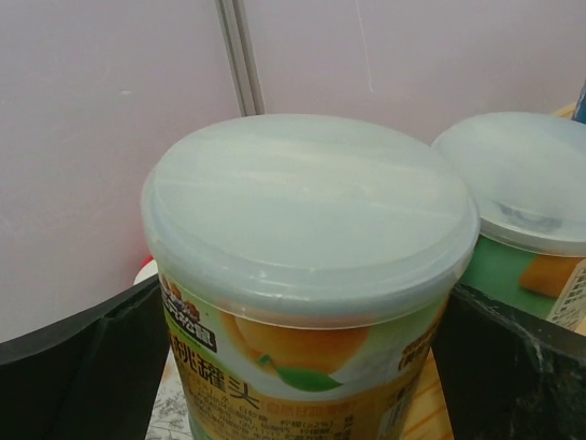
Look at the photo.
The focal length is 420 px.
how far between the point at (52, 397) and the point at (77, 117)
In mm, please.
536 mm.
how far between the point at (533, 358) and the point at (301, 73)
In mm, please.
588 mm.
how far between the point at (69, 122) and the point at (501, 313)
In mm, please.
558 mm.
Quick one: the point at (77, 117) nearer the lens than the point at (52, 397)? Yes or no?
No.
Verify: the point at (533, 358) has smaller depth from the camera than the point at (69, 122). Yes or no?
Yes.
Along the viewing direction, how far away is the point at (501, 313)? In mm, please.
99 mm.
